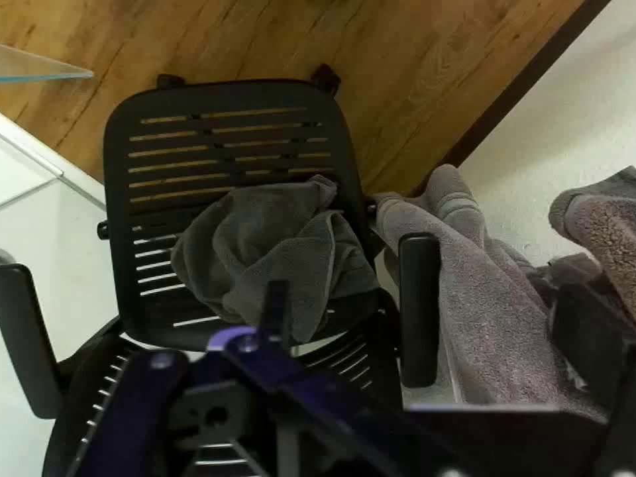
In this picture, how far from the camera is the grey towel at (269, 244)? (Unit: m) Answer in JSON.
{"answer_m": 0.835}

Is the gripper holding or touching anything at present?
The gripper does not appear to be holding anything, although its dark parts hide some of the view.

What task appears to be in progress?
Possibly handling or gathering towels.

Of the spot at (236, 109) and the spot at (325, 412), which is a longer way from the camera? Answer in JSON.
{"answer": "spot at (236, 109)"}

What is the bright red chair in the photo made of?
The chair is black, not red.

